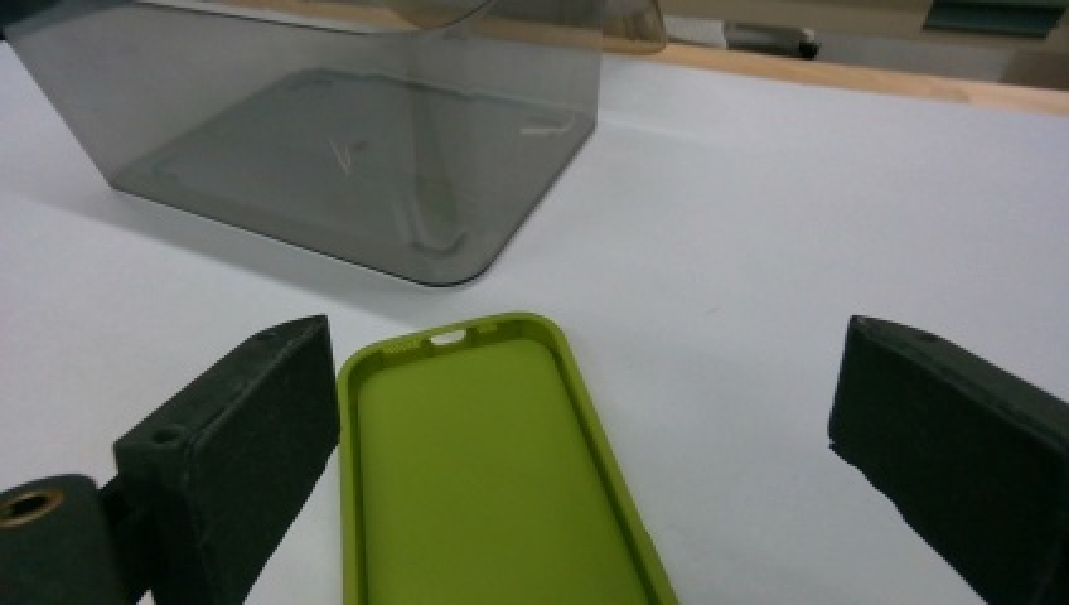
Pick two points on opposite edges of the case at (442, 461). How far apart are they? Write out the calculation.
Real span ~ 7.9 cm
Endpoints: (340, 464), (612, 458)
Span in pixels = sqrt((612 - 340)**2 + (464 - 458)**2) = 272 px
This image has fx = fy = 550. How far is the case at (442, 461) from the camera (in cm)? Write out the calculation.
Distance = focal length * real span / span in pixels = 550 * 7.9 / 272 = 16.0 cm
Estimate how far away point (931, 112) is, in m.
0.312
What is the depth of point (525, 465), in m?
0.163
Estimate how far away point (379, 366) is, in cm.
19.0
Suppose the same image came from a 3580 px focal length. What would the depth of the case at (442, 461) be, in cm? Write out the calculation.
Distance = focal length * real span / span in pixels = 3580 * 7.9 / 272 = 104.0 cm
